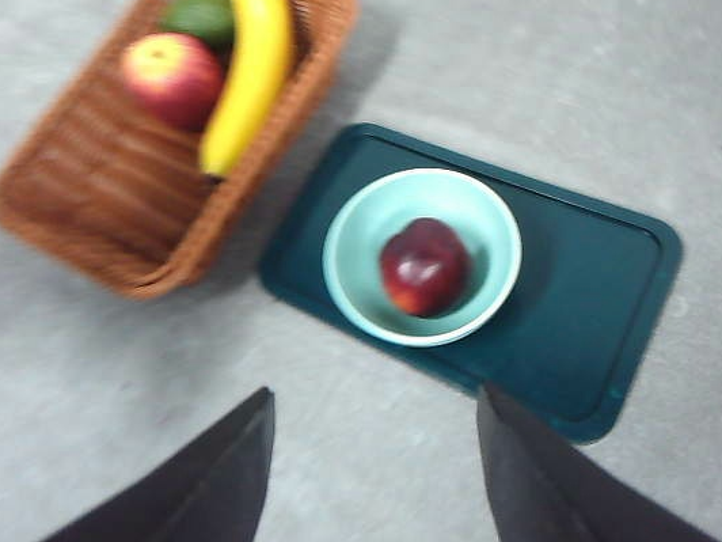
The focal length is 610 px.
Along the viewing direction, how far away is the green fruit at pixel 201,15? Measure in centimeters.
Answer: Depth: 50.1 cm.
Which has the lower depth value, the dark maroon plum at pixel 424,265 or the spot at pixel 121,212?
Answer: The nearer one is the dark maroon plum at pixel 424,265.
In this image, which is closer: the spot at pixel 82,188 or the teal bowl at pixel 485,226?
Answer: Closer: the teal bowl at pixel 485,226
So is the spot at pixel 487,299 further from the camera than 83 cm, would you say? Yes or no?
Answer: no
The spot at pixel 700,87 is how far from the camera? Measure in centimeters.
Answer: Depth: 45.2 cm.
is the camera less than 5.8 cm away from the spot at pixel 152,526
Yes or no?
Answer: no
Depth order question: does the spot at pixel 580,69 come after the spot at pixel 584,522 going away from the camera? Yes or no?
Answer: yes
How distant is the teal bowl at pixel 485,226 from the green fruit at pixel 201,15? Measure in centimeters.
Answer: The distance is about 29.3 cm.
